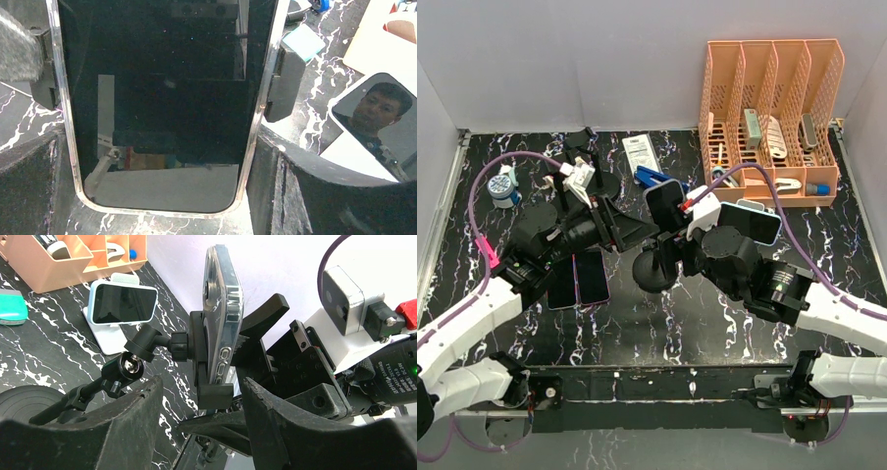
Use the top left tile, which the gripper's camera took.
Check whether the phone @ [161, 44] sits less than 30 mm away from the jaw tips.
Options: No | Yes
No
